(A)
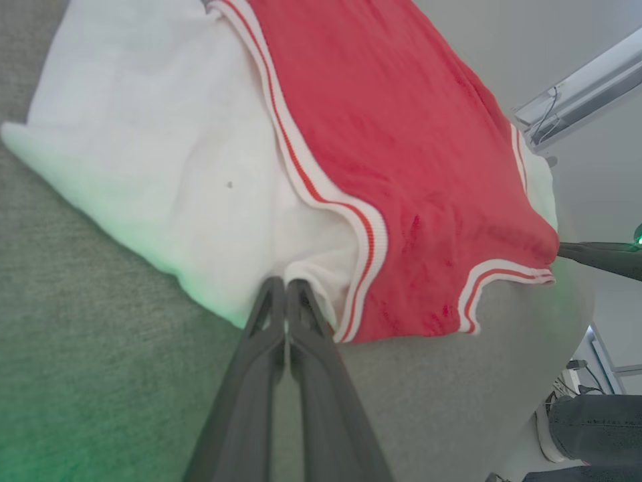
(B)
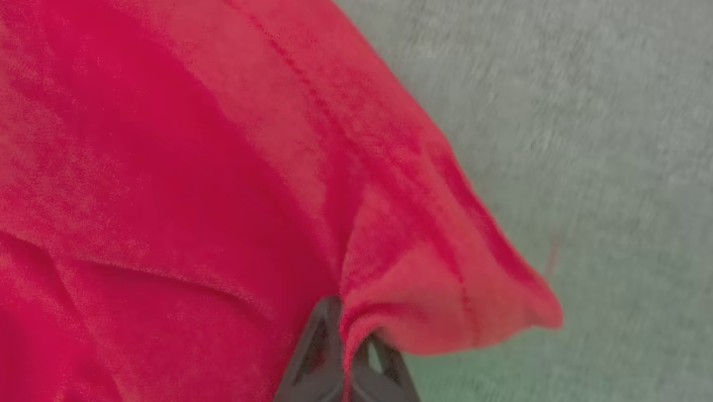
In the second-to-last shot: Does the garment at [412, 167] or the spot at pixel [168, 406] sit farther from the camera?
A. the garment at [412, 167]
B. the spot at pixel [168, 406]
A. the garment at [412, 167]
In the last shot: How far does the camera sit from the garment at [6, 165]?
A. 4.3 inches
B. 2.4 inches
A. 4.3 inches
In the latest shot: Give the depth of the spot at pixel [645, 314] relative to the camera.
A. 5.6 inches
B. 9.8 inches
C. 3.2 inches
A. 5.6 inches
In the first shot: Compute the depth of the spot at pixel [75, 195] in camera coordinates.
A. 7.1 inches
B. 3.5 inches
B. 3.5 inches
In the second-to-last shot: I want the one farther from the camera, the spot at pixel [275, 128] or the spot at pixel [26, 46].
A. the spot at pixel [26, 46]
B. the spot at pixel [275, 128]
B. the spot at pixel [275, 128]
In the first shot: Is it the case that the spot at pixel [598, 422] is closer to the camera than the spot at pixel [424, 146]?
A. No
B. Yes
A. No
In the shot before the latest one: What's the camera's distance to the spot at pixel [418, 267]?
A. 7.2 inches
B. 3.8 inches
A. 7.2 inches
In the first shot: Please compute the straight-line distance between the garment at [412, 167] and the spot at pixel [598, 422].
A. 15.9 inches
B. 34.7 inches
B. 34.7 inches
